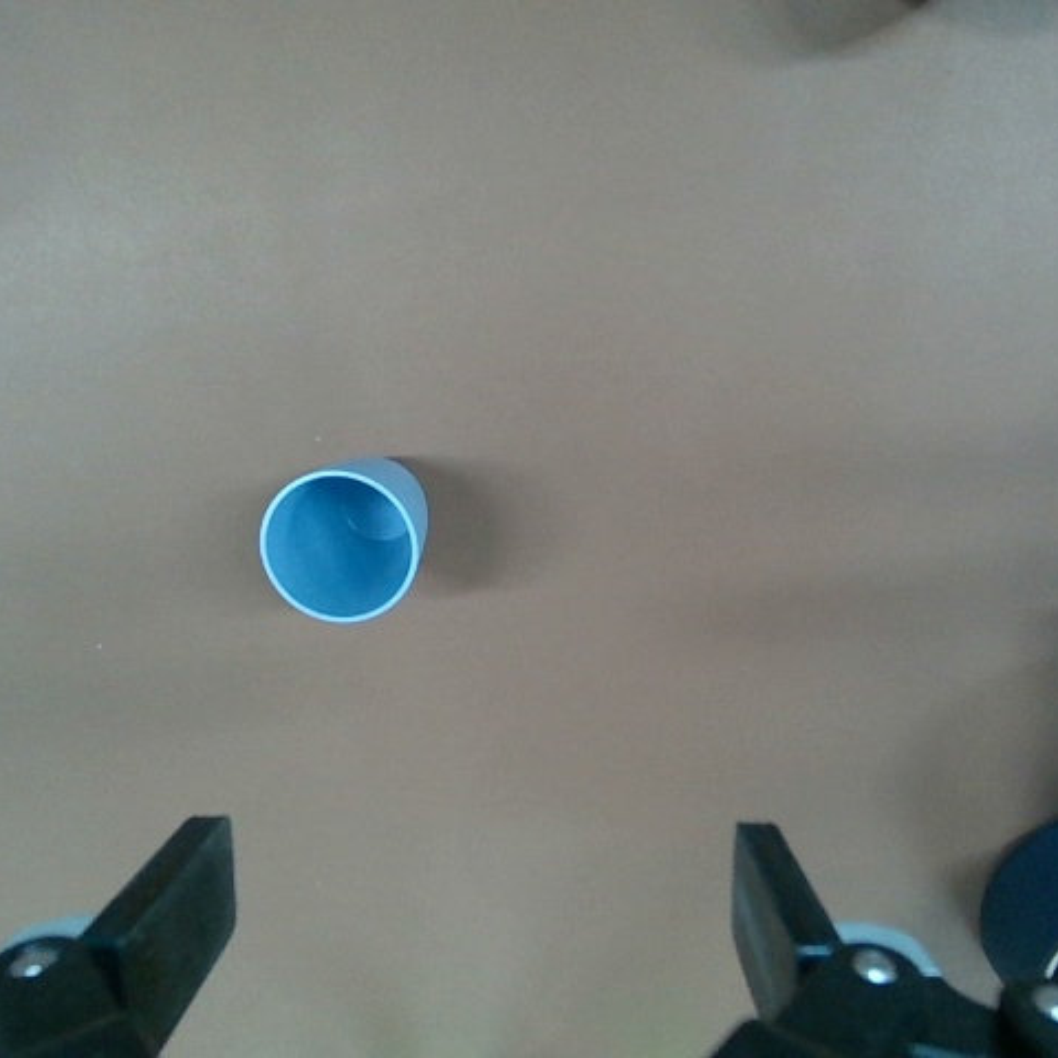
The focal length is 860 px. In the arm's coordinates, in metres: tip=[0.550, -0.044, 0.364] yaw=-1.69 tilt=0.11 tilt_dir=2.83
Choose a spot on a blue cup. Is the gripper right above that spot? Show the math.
Blue cup: pixel (344, 530)
Where the gripper would land: (537, 495)
Offset right in the picture ≈ -0.117 m
Offset up in the picture ≈ -0.019 m
Picture right, in the arm's axes = (cos(yaw), sin(yaw)) = (cos(-1.69), sin(-1.69)) = (-0.119, -0.993)
Picture up, in the arm's axes = (-sin(yaw), cos(yaw)) = (0.993, -0.119)
Move = offset right × picture right + offset up × picture up = -0.117 × (-0.119, -0.993) + (-0.019) × (0.993, -0.119) = (-0.005, 0.118) m
Goal = tip + move = (0.550, -0.044) + (-0.005, 0.118) = (0.545, 0.074) m
Distance to move = √((-0.005)² + 0.118²) = 0.118 m
Lined up (within 0.02 m)? 0.118 ≥ 0.02, so no
